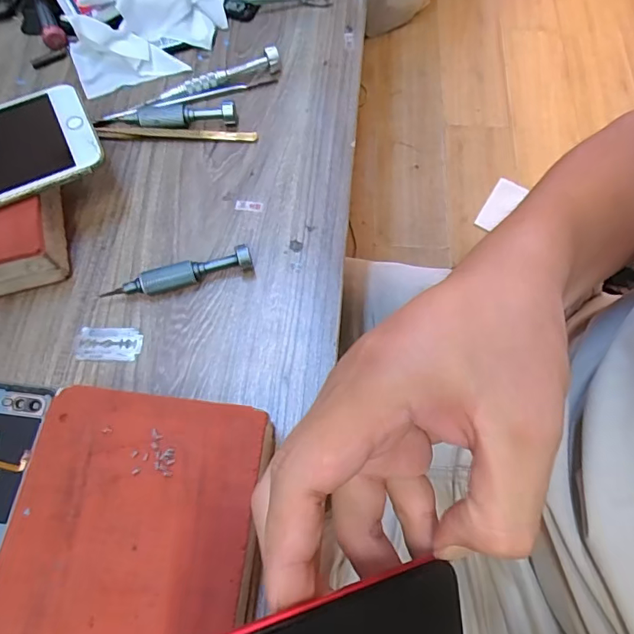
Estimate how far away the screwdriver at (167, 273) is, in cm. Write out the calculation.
Edge pixels: (100, 296), (251, 256)
Actual size parallel to the image plane ≈ 10.3 cm
Size in the image = √((251 − 100)² + (296 − 256)²) = 156 px
Focal length ≈ 470 px
Distance from the camera = focal length × actual size ÷ size in the image = 470 × 10.3 ÷ 156 = 31.0 cm
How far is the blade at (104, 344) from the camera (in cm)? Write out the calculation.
Edge pixels: (75, 345), (142, 346)
Actual size parallel to the image plane ≈ 4.3 cm
Size in the image = √((142 − 75)² + (346 − 345)²) = 67 px
Distance from the camera = focal length × actual size ÷ size in the image = 470 × 4.3 ÷ 67 = 30.2 cm
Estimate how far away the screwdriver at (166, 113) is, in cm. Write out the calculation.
Edge pixels: (110, 120), (238, 116)
Actual size parallel to the image plane ≈ 9.8 cm
Size in the image = √((238 − 110)² + (120 − 116)²) = 128 px
Distance from the camera = focal length × actual size ÷ size in the image = 470 × 9.8 ÷ 128 = 36.0 cm
